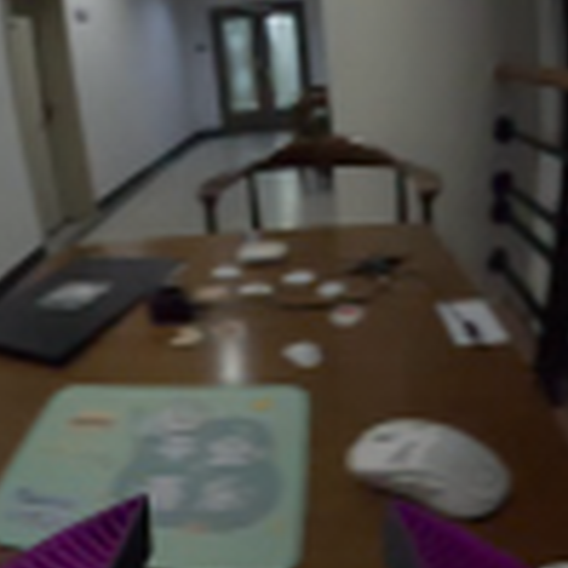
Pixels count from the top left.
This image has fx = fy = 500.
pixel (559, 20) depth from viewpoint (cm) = 416.0
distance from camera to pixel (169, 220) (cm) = 377.5
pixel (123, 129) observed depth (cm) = 467.1
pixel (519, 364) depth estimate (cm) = 47.8
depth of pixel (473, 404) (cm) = 42.8
